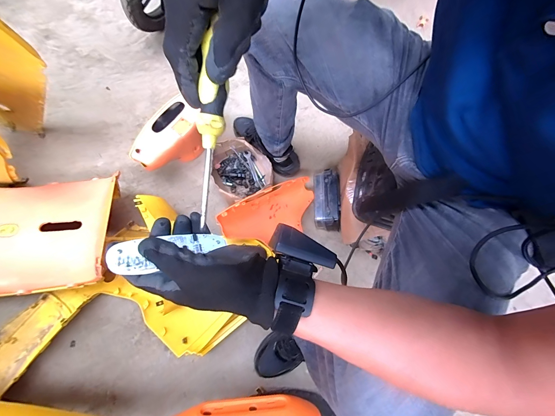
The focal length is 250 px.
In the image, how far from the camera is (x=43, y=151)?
876 millimetres

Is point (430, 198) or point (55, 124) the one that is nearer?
point (430, 198)

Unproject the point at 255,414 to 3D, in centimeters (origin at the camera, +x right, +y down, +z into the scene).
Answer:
(-3.8, 35.6, 43.8)

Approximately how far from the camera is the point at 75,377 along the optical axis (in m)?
0.666

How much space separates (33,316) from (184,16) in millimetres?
872

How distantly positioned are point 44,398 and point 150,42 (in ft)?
3.958

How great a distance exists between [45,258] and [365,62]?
0.830 m

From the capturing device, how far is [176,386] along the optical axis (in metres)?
0.668

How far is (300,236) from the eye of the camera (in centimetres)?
26.3

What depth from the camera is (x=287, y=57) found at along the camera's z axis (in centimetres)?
43.3

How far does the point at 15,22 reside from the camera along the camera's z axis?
1064 mm

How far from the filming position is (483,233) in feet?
1.066

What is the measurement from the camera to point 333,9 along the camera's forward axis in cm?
39.0

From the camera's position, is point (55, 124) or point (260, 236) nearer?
point (260, 236)

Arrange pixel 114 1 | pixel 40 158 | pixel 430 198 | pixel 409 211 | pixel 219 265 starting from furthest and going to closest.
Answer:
pixel 114 1, pixel 40 158, pixel 409 211, pixel 430 198, pixel 219 265

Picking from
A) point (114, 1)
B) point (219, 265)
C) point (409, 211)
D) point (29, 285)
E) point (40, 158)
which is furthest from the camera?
point (114, 1)

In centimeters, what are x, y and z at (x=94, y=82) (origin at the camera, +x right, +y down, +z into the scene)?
(-68.9, -47.4, 95.5)

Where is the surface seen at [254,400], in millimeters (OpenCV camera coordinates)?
(-42, 358, 472)

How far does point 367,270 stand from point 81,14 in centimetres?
152.8

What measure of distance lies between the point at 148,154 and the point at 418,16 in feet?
3.858

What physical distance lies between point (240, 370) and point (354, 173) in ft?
2.004

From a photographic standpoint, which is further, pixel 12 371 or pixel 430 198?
pixel 12 371

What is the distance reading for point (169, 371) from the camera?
0.681 m
